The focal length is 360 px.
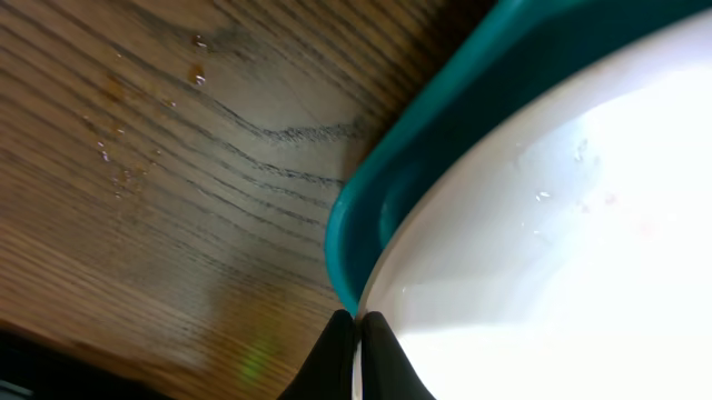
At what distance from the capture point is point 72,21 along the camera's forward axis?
0.295 feet

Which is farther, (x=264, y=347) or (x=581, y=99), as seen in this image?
(x=264, y=347)

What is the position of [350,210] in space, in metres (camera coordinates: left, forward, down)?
(0.002, 0.094, 0.002)

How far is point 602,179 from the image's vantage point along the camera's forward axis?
0.310ft

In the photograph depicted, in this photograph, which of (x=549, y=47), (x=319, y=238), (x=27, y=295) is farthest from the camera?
(x=27, y=295)

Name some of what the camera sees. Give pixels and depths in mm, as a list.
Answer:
- white plate [556,222]: 102 mm

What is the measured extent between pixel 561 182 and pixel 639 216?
28mm

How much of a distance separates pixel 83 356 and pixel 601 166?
0.242 m

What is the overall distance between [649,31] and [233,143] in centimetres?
10.4

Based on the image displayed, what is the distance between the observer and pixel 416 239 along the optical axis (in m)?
0.099

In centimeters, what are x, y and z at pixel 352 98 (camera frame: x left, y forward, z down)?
(0.1, 9.4, -2.7)

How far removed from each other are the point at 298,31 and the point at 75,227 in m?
0.113

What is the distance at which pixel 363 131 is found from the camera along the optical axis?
9.9 centimetres

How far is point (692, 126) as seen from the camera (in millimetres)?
86

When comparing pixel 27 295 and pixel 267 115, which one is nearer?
pixel 267 115

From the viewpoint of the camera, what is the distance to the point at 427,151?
91 mm

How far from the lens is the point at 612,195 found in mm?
97

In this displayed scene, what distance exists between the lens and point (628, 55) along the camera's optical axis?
3.03 inches
